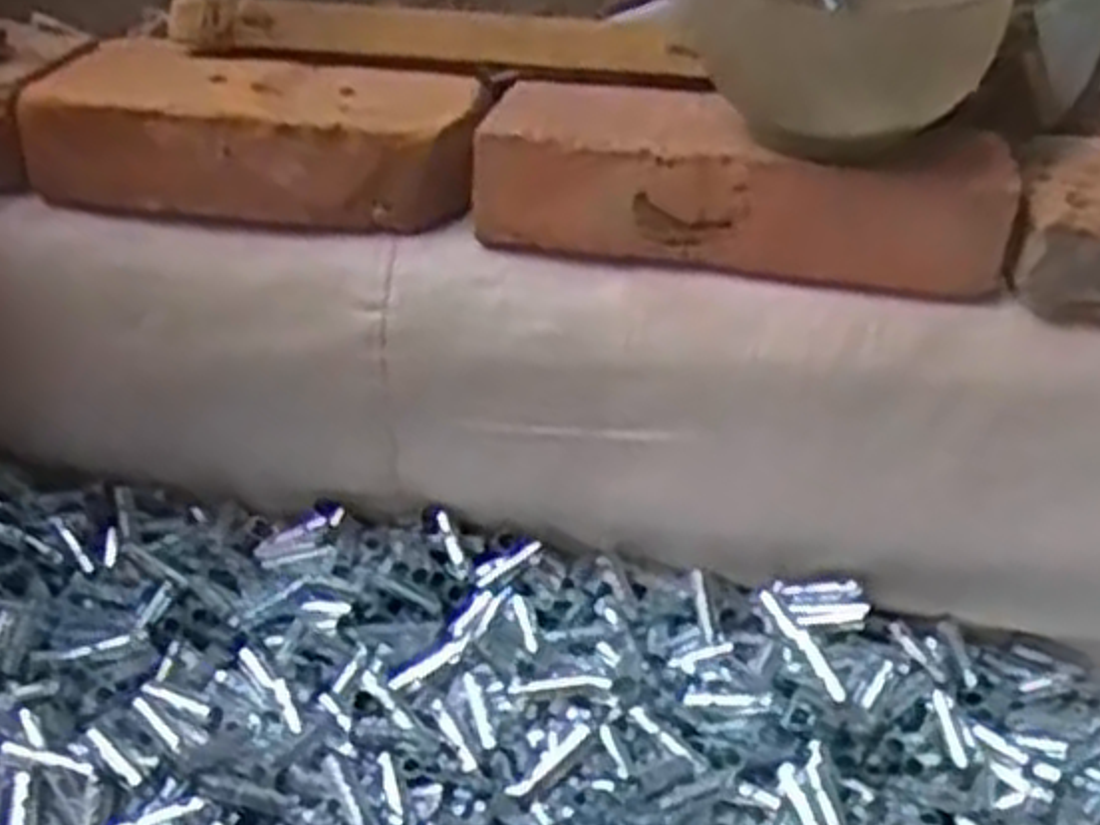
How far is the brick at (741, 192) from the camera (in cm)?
64.9
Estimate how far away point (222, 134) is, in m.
0.673
